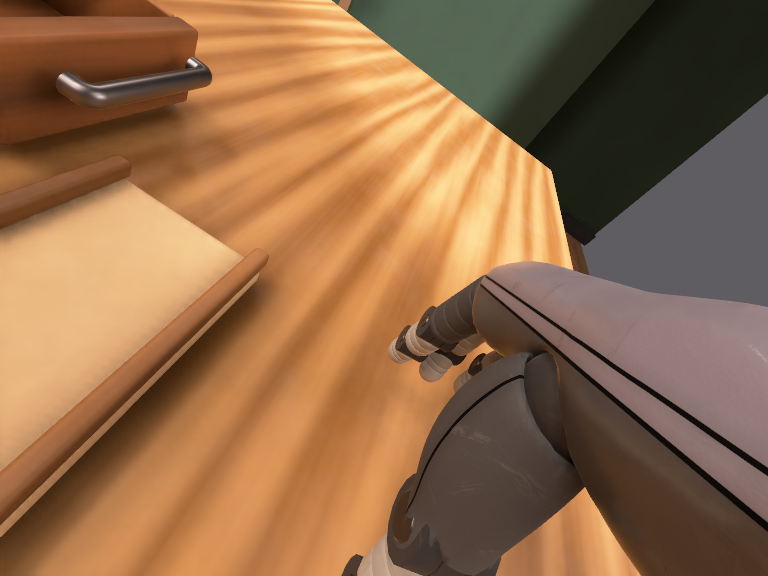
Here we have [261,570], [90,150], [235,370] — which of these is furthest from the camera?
[90,150]

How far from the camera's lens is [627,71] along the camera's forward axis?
2.647 m

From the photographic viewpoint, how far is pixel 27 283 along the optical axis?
0.498 ft

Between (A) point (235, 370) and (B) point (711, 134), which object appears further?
(B) point (711, 134)

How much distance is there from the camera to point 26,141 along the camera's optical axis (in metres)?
0.210

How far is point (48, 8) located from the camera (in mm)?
271

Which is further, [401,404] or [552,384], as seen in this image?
[401,404]

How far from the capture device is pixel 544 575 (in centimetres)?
20.7

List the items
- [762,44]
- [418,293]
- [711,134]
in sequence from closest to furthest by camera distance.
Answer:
1. [418,293]
2. [762,44]
3. [711,134]

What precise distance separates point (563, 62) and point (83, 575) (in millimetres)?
2990

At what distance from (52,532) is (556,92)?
2.998 meters

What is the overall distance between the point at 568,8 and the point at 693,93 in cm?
119.6

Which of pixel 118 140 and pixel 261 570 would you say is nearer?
pixel 261 570

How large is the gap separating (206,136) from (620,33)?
2.836m

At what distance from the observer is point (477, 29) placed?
239.1 centimetres

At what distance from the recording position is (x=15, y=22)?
17.1 cm

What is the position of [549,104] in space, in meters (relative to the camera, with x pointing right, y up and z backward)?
(1.126, 1.248, -2.513)

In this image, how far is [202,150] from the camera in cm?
28.2

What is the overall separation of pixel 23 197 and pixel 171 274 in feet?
0.213

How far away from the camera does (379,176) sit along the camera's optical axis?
15.99 inches

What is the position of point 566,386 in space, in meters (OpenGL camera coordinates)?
(0.031, -0.017, -0.063)

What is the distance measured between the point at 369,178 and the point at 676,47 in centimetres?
327.8

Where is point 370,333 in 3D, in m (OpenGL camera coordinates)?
(-0.009, -0.031, -0.253)
